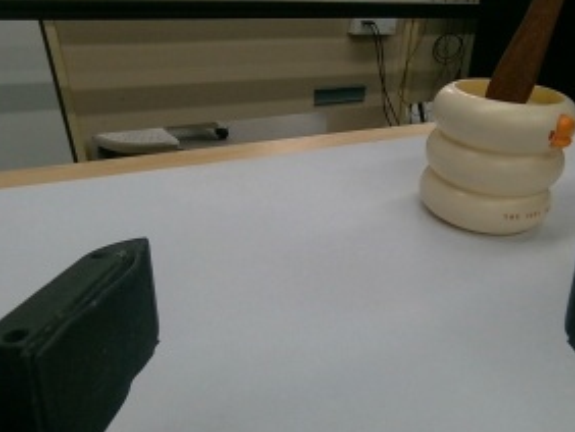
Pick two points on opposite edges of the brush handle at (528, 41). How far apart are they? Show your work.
Actual size: about 2.4 cm
Endpoints: (515, 34), (546, 50)
Apparent size = sqrt((546 - 515)^2 + (50 - 34)^2) = 35 px
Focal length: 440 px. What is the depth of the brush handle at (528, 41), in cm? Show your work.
Depth = focal length * actual size / apparent size = 440 * 2.4 / 35 = 30.2 cm
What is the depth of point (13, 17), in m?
0.863
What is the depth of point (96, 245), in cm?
30.4
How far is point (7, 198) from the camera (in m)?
0.358
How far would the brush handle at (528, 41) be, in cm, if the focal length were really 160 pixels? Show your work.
Depth = focal length * actual size / apparent size = 160 * 2.4 / 35 = 11.0 cm
